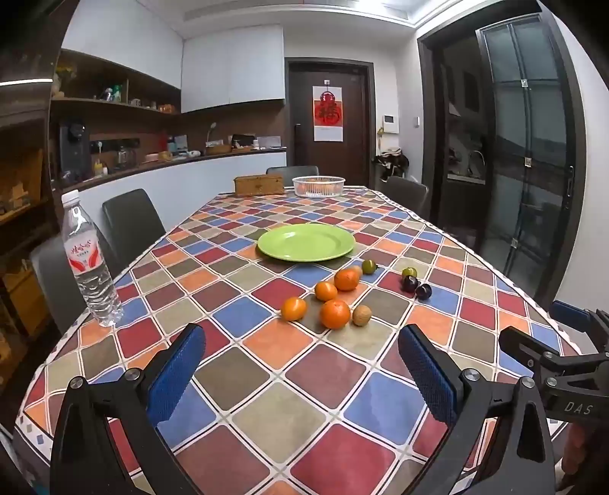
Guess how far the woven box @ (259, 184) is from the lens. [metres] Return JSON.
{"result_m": 1.126}
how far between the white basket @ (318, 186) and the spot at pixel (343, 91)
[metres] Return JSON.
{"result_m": 1.969}
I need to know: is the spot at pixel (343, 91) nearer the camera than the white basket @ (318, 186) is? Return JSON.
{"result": false}
